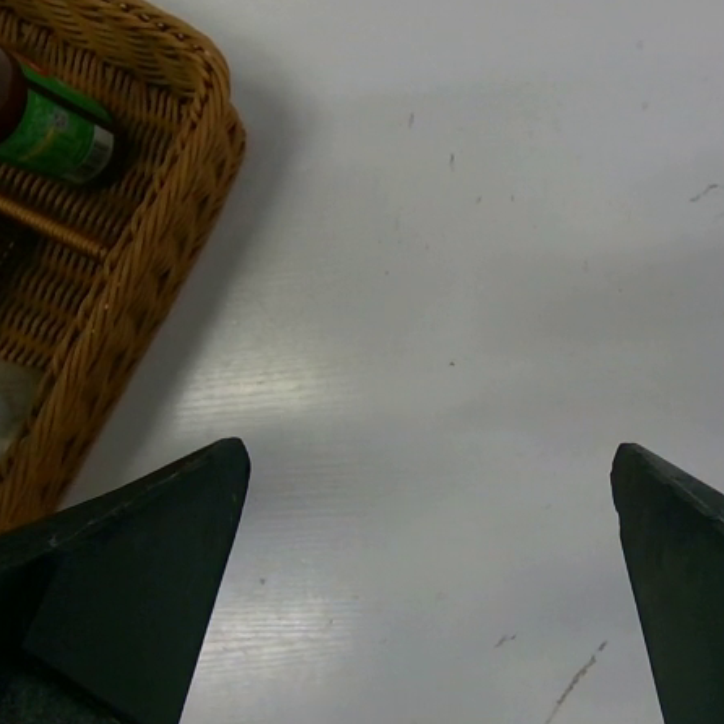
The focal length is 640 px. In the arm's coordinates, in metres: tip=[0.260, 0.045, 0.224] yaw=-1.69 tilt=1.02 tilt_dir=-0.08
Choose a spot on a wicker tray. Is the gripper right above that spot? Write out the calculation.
Wicker tray: pixel (56, 278)
Where the gripper would land: (465, 464)
Gap right in the image ≈ -0.241 m
Gap up in the image ≈ 0.107 m
Image right, in the arm's axes = (cos(yaw), sin(yaw)) = (cos(-1.69), sin(-1.69)) = (-0.119, -0.993)
Image up, in the arm's axes = (-sin(yaw), cos(yaw)) = (0.993, -0.119)
Move = gap right × image right + gap up × image up = -0.241 × (-0.119, -0.993) + 0.107 × (0.993, -0.119) = (0.135, 0.227) m
Goal = tip + move = (0.260, 0.045) + (0.135, 0.227) = (0.395, 0.272) m
Distance to move = √(0.135² + 0.227²) = 0.264 m
Lined up (within 0.02 m)? 0.264 ≥ 0.02, so no
